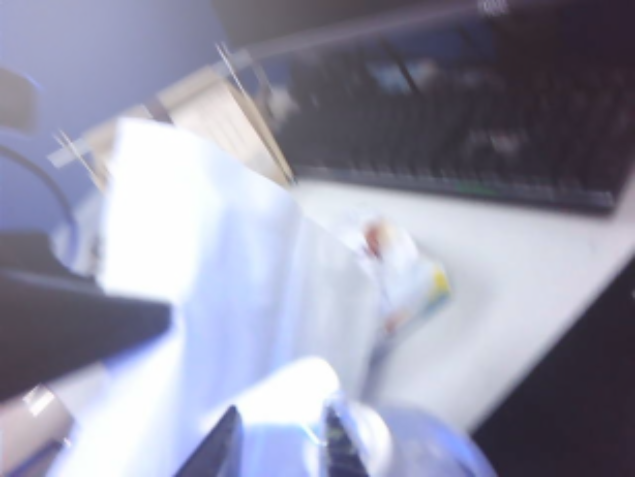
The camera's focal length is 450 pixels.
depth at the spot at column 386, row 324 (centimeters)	30.3
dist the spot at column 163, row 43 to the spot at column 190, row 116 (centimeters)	26.6
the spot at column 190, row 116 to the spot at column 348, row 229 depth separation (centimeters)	19.5
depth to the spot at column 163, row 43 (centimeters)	70.1
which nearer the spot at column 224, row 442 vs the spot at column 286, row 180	spot at column 224, row 442
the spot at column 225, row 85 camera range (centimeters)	51.9
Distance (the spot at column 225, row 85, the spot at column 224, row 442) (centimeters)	49.4
